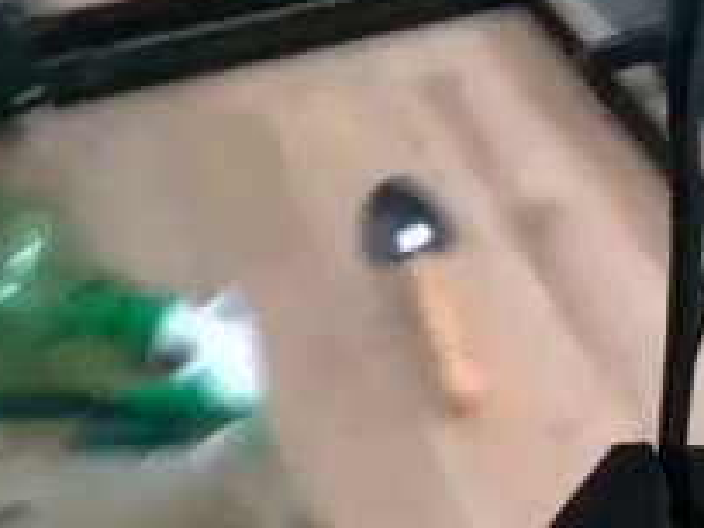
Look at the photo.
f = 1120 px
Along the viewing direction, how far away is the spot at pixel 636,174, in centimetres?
63.4 cm

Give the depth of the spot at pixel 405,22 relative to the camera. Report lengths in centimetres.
76.1 cm

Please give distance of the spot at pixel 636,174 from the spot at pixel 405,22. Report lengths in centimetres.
21.1 cm

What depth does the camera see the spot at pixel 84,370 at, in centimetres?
55.9 cm

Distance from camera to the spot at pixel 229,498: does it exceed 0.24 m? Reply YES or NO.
YES

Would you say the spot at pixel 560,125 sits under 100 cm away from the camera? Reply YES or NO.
YES

